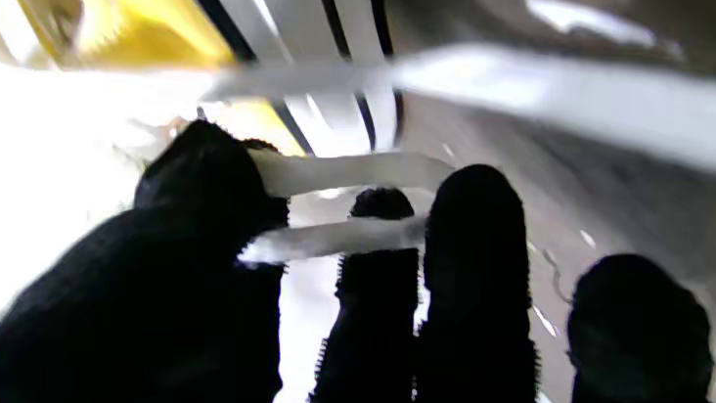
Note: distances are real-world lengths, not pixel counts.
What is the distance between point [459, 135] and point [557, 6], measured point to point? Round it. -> 3in
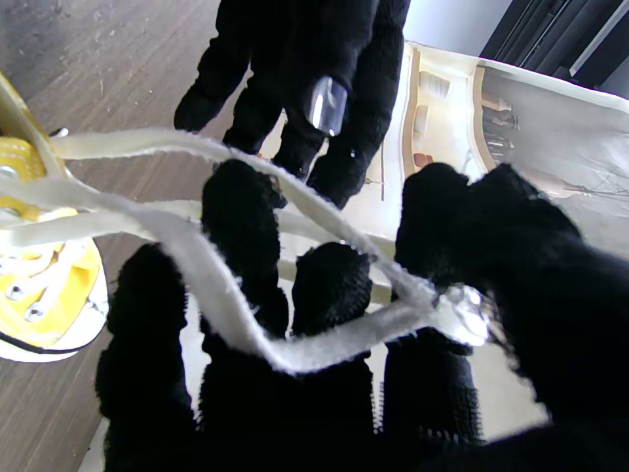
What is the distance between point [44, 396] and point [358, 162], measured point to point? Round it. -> 12in
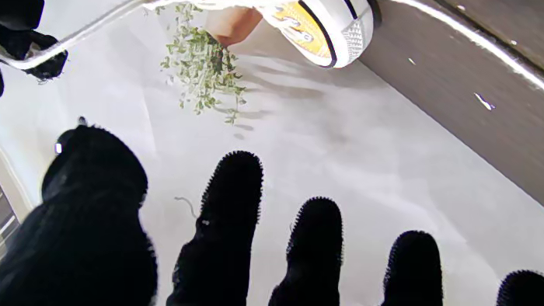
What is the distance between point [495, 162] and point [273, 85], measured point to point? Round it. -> 12in
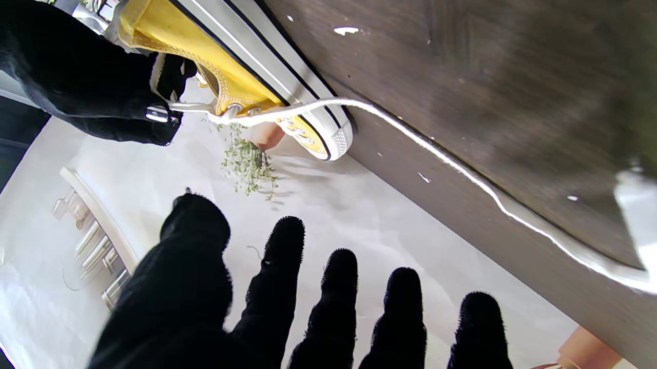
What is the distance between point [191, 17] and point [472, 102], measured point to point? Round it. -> 6in
